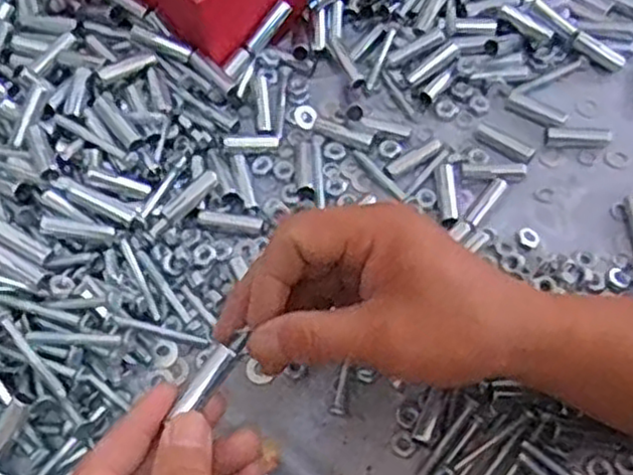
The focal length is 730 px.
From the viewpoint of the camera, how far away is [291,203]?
448mm

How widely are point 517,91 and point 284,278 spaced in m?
0.244

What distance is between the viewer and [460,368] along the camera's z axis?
1.014 ft

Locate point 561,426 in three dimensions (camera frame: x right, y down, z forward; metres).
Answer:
(0.125, 0.097, 0.370)

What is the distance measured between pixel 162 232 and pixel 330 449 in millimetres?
158

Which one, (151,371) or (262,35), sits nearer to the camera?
(151,371)

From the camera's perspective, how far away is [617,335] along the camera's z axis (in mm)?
318

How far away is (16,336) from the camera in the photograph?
15.14 inches

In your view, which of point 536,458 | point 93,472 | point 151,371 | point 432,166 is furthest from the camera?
point 432,166

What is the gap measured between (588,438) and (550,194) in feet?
0.493

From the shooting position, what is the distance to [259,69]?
1.609 feet

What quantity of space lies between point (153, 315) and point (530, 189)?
0.782 ft

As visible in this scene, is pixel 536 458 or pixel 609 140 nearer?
pixel 536 458

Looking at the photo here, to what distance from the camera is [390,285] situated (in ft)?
0.998

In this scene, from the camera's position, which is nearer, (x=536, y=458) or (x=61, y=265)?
(x=536, y=458)

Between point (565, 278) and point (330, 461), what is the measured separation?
0.166 m

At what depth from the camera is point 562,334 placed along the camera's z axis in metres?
0.315

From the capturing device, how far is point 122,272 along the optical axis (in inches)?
16.42

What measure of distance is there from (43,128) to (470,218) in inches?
10.17

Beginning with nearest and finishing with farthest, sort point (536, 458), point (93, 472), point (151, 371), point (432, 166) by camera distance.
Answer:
point (93, 472) → point (536, 458) → point (151, 371) → point (432, 166)

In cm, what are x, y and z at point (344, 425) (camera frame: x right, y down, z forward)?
(1.5, 10.0, 38.6)

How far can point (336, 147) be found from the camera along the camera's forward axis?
46.7 cm

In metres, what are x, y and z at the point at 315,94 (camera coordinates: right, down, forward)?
(-0.001, -0.095, 0.490)
